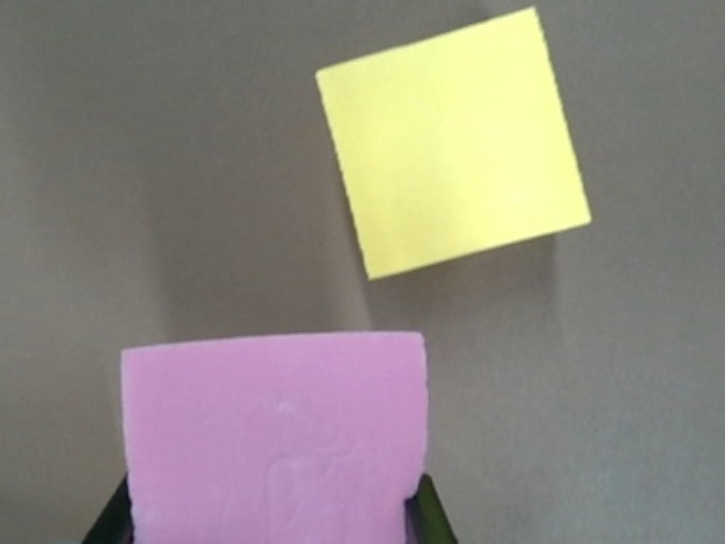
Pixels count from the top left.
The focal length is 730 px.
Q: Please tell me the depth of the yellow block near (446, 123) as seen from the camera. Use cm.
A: The depth of the yellow block near (446, 123) is 19.9 cm.
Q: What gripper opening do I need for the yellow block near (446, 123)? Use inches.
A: The real-world width of the yellow block near (446, 123) is close to 2.4 in.
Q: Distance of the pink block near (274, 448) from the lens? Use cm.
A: In this image, the depth of the pink block near (274, 448) is roughly 13.8 cm.
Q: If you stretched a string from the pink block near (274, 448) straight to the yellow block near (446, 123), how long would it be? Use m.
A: In the real scene, the pink block near (274, 448) and the yellow block near (446, 123) are separated by 0.104 m, point to point.
